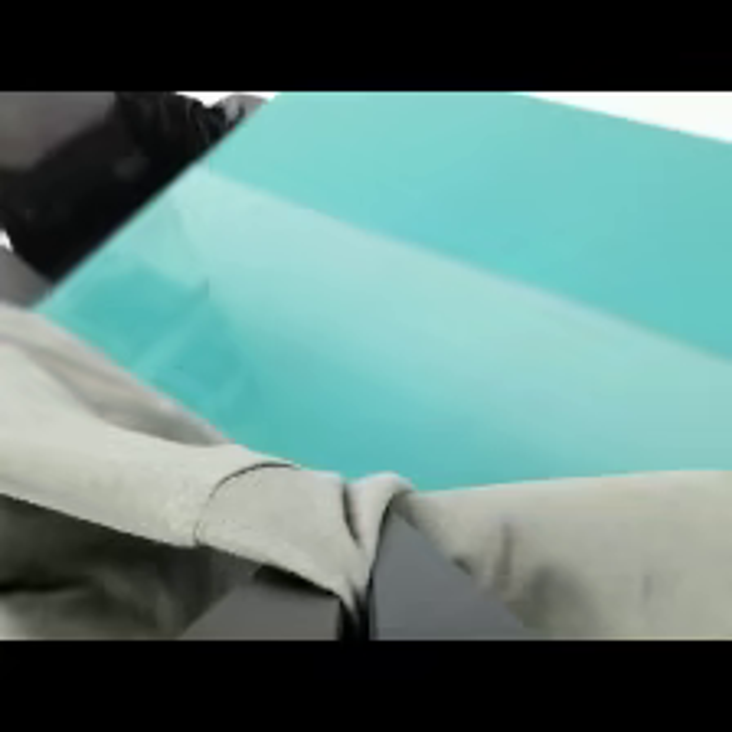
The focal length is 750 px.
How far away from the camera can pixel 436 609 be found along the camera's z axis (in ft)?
0.379

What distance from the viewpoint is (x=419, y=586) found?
4.93 inches

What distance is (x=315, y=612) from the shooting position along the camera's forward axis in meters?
0.117
